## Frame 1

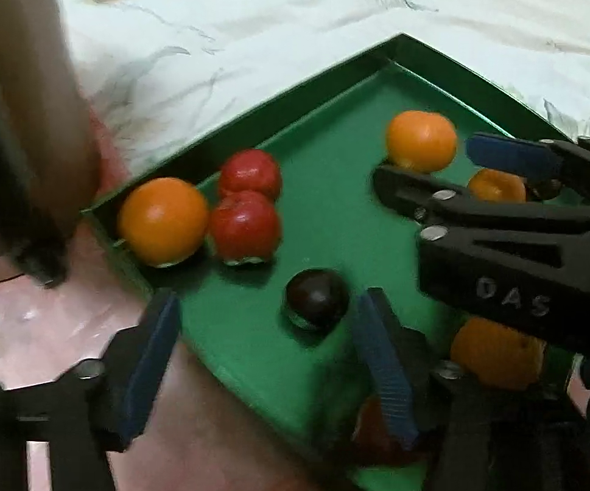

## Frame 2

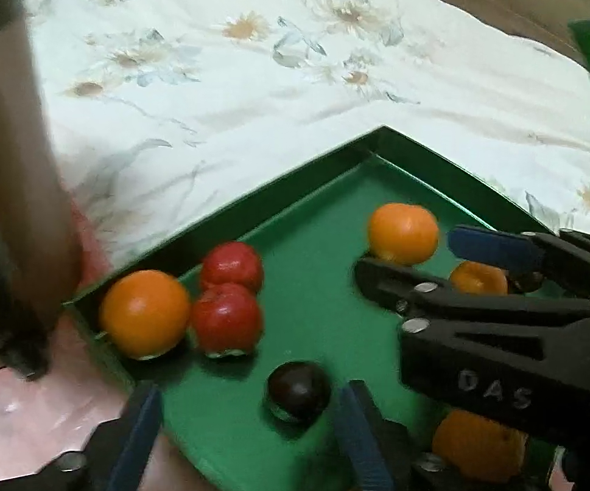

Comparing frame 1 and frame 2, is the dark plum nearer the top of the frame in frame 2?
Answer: No
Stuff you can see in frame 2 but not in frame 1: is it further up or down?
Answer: Up
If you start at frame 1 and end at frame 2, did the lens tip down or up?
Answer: Up
